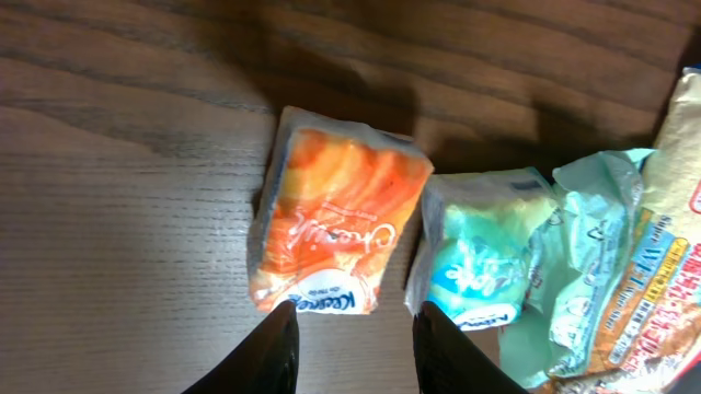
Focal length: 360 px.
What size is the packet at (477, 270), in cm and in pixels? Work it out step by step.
Real span ≈ 7.1 cm
Opposite edges: (467, 329), (494, 172)
Apparent span = √((494 − 467)² + (329 − 172)²) = 159 px
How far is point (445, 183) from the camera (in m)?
0.14
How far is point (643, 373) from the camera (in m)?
0.18
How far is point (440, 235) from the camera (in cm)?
13.4
